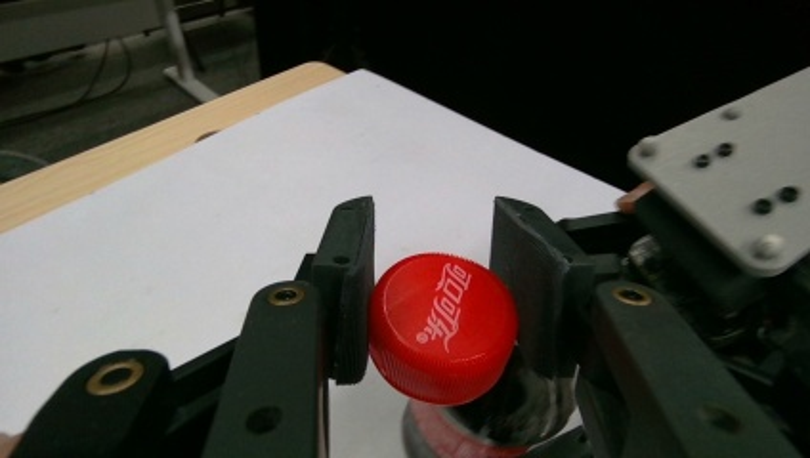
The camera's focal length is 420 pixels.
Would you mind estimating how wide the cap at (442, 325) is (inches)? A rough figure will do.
Just about 1 in.
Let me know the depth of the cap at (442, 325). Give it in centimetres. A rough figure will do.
About 8 cm from the camera.
